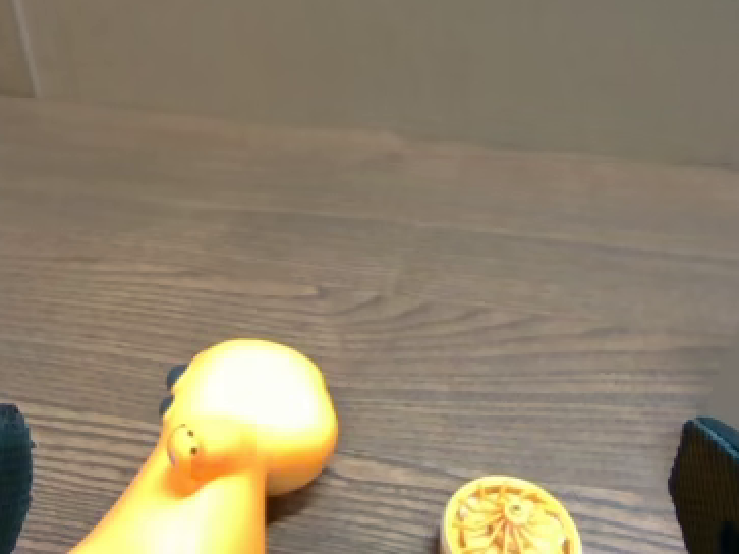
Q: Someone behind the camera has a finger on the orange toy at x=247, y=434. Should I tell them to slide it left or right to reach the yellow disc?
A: right
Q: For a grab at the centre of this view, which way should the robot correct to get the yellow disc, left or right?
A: right
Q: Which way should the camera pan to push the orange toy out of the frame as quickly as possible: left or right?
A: right
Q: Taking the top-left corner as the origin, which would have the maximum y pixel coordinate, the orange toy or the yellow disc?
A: the yellow disc
